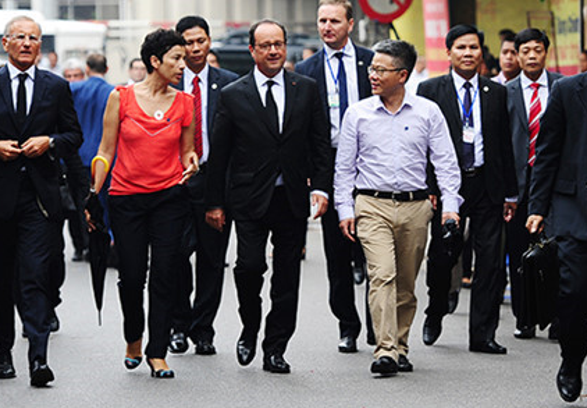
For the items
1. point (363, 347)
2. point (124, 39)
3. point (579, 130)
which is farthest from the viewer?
point (124, 39)

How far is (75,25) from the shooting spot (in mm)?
45912

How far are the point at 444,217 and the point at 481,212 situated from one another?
0.99 m

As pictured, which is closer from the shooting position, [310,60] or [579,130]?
[579,130]

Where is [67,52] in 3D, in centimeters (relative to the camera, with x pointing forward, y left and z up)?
(4513, 663, 445)

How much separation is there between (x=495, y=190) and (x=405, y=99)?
121 cm

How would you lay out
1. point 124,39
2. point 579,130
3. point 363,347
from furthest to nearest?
point 124,39
point 363,347
point 579,130

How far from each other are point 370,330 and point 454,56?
194 cm

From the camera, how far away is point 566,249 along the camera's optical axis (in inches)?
317

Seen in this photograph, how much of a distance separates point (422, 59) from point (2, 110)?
18109 mm

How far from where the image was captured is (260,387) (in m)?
8.71

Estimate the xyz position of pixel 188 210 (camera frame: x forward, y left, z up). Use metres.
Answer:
(9.37, 0.64, -0.04)

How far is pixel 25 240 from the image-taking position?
30.0 ft

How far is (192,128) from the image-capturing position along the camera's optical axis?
9419 mm

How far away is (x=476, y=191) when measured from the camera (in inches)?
406

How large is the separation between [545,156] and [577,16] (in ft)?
43.3

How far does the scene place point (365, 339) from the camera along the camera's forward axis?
10602 millimetres

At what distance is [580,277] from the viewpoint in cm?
802

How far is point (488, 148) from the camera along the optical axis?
33.8 feet

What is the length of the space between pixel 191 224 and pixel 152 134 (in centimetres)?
117

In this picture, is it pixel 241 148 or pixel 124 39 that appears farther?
pixel 124 39

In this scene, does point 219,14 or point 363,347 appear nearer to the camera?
point 363,347

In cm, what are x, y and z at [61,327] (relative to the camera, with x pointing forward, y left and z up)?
(1140, 170, -91)
